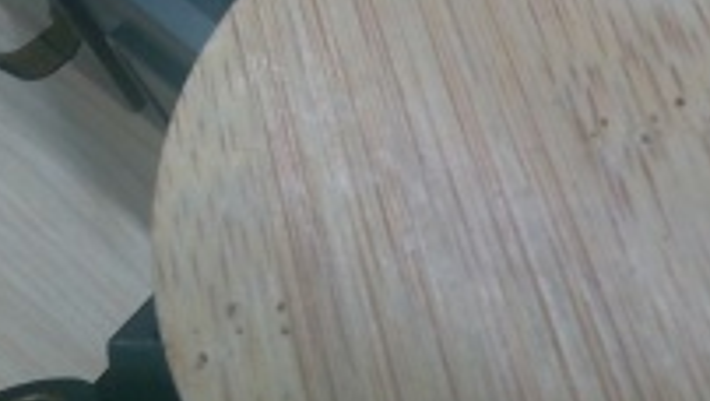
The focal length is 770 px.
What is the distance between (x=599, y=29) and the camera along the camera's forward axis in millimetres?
66

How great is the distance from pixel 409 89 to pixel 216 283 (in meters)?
0.02

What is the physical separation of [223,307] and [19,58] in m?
0.26

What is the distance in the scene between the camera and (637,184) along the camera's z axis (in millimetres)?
61

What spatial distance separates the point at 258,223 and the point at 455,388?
22 mm

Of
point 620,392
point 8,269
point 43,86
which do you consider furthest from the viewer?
point 43,86

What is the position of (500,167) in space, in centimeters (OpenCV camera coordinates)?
(1.3, -0.3, 6.4)

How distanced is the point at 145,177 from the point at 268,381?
0.910ft

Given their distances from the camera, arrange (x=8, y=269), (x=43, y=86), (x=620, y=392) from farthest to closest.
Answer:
1. (x=43, y=86)
2. (x=8, y=269)
3. (x=620, y=392)

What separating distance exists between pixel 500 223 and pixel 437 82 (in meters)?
0.01

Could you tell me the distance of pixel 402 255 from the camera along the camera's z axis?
6.4 cm

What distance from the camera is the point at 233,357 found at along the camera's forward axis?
0.07 meters

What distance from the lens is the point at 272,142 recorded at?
69mm

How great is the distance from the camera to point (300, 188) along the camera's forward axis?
68 millimetres

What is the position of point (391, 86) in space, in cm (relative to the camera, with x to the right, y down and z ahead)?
(0.3, -1.0, 6.9)

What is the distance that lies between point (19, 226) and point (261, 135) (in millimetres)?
284

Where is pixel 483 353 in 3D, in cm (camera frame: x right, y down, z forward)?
(1.0, 1.2, 6.0)

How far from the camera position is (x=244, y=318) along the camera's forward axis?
6.5 cm

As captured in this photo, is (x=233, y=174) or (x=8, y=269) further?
(x=8, y=269)

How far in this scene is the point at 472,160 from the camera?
0.214 feet

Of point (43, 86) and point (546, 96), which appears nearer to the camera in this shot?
point (546, 96)

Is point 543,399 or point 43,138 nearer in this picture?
point 543,399

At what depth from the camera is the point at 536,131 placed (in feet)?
0.21
